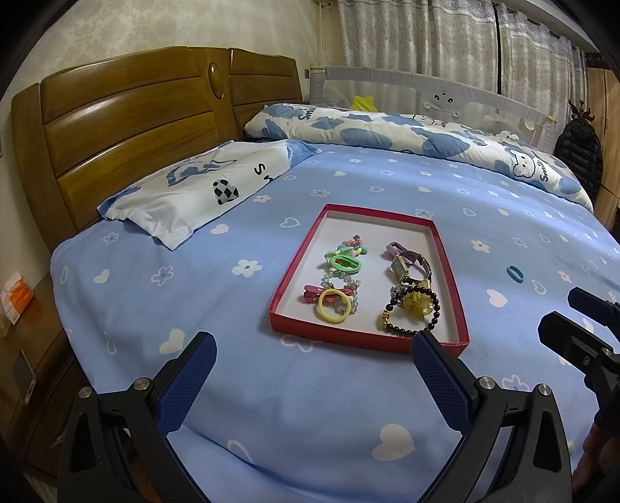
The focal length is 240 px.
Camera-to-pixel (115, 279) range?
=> Looks like 0.308m.
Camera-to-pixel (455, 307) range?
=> Looks like 0.255m.
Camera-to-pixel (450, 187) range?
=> Looks like 0.616m.
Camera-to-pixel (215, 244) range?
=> Looks like 0.401m.
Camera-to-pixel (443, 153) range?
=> Looks like 0.855m.
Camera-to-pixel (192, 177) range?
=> Looks like 0.543m.
